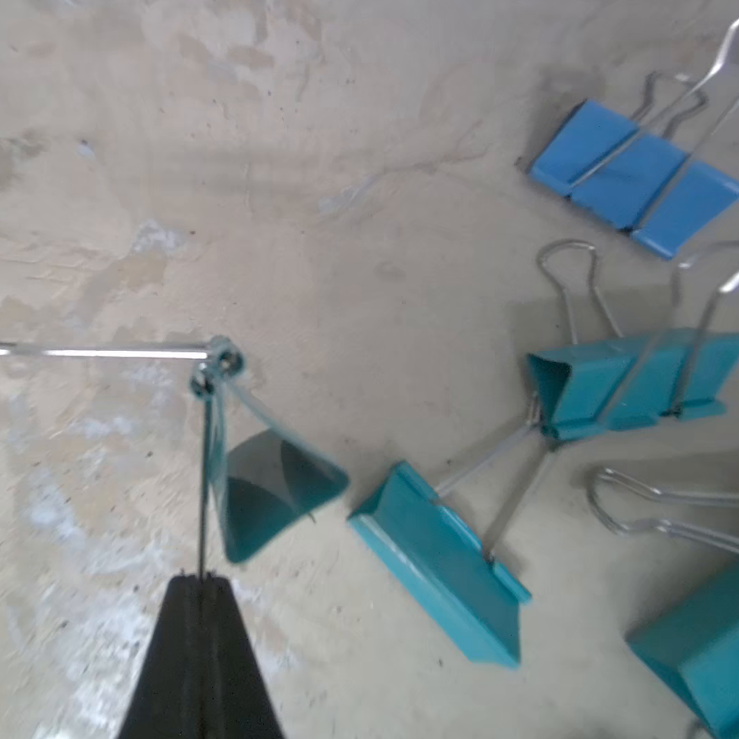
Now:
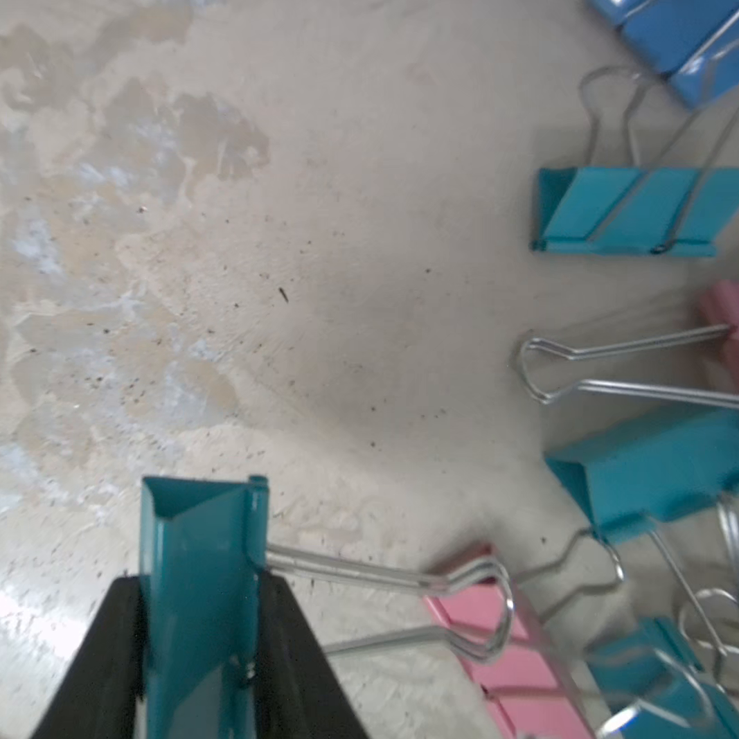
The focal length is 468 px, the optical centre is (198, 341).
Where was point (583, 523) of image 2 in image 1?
[693, 717]
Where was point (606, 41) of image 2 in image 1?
[558, 207]
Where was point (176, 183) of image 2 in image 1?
[179, 420]
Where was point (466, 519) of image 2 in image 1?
[566, 733]
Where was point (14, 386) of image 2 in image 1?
[49, 668]
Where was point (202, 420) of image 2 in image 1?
hidden
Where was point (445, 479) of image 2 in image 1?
[528, 689]
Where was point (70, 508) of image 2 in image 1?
out of view
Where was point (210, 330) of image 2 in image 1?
[242, 566]
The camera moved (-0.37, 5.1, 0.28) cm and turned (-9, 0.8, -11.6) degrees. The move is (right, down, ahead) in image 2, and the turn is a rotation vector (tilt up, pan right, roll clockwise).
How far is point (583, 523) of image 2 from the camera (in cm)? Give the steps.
In image 1: (693, 717)
Lens distortion: small, but non-square pixels can throw off triangulation
Depth: about 15.4 cm
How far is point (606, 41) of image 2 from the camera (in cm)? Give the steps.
In image 1: (558, 207)
Lens distortion: small, but non-square pixels can throw off triangulation
Depth: about 15.8 cm
